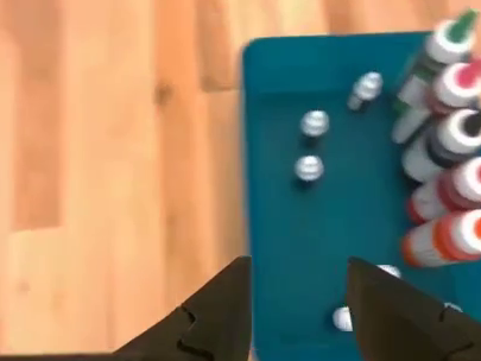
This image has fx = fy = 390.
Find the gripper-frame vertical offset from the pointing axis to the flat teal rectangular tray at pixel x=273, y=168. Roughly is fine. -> The gripper should go 4 cm down.
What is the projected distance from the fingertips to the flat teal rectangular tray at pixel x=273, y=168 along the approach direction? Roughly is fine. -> Something like 25 cm.
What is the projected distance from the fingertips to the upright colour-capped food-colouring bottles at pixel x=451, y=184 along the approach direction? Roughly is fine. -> Something like 16 cm.
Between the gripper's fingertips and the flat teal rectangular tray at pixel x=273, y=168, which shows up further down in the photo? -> In the photo, the gripper's fingertips appear further down.
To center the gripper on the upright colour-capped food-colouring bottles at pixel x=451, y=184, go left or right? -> right
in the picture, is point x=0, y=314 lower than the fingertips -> Yes.
